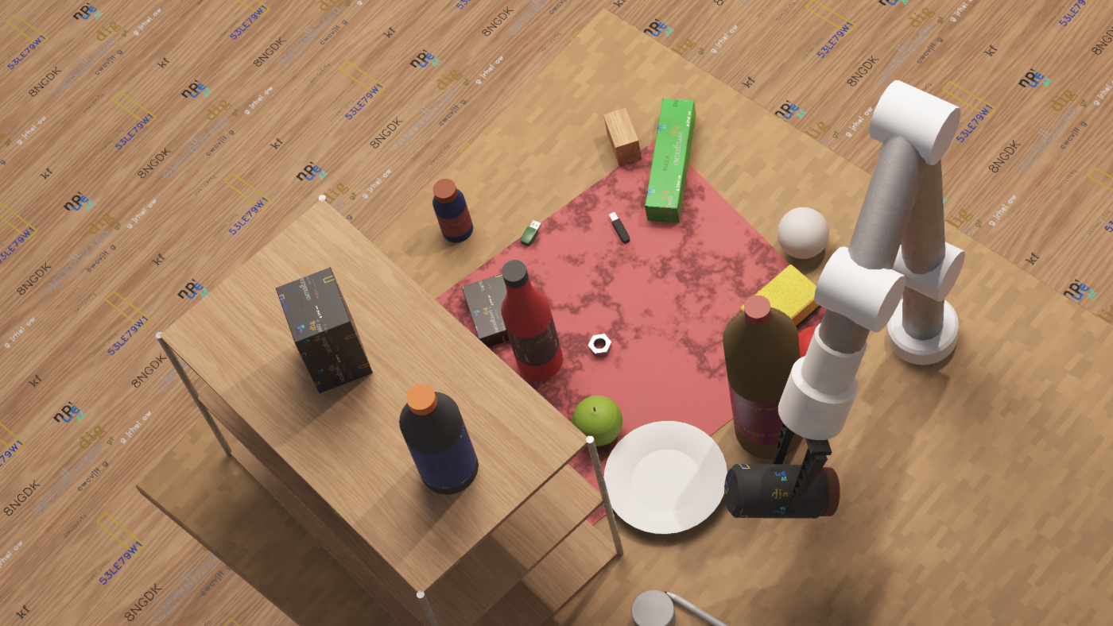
- Determine whether the jar near x=776, y=490 or point x=672, y=210 is closer to the camera. Format: JSON
- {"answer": "jar near x=776, y=490"}
- Which object has the greater depth, point x=309, y=17 or point x=321, y=468? Format: JSON
- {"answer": "point x=309, y=17"}
- Give me the depth of the nut near x=599, y=340. [centimeters] Format: JSON
- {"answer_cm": 288}
